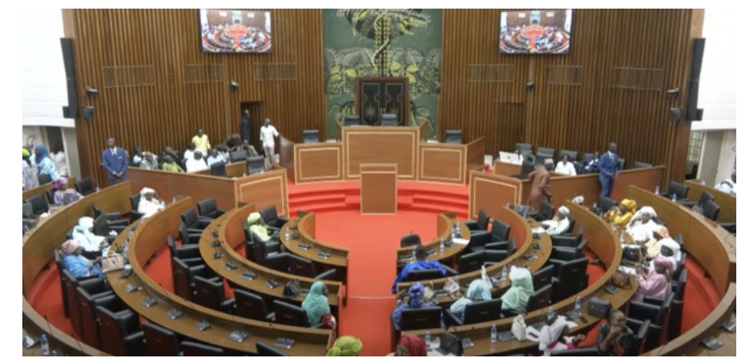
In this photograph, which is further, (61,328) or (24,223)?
(24,223)

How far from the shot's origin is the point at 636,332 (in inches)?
248

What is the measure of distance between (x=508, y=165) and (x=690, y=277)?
508cm

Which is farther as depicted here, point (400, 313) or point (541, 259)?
point (541, 259)

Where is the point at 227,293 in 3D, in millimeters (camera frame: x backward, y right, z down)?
(-8539, -1968, 1579)

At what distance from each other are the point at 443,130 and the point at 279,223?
7.62 m

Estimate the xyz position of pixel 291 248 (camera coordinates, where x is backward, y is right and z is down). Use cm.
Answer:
(-873, -111, 98)

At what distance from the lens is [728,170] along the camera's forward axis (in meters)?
13.3

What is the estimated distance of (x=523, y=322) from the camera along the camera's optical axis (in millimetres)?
5914

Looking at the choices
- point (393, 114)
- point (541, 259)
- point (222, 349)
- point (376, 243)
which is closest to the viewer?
point (222, 349)

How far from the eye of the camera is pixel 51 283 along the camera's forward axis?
28.8 ft

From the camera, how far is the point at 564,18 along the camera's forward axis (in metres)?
14.4

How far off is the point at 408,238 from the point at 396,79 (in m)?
8.61

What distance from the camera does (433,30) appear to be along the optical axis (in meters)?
16.5

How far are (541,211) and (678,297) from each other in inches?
157

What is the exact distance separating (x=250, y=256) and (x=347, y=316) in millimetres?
2194

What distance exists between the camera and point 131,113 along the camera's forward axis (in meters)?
14.0

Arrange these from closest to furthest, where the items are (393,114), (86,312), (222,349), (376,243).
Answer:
(222,349) → (86,312) → (376,243) → (393,114)

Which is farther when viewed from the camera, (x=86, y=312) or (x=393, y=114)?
(x=393, y=114)

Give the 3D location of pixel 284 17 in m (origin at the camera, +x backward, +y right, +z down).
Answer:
(-15.80, -2.18, -4.16)

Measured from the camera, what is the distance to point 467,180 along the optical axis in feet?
44.5

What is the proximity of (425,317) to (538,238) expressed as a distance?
335 cm

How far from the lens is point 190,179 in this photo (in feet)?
38.9
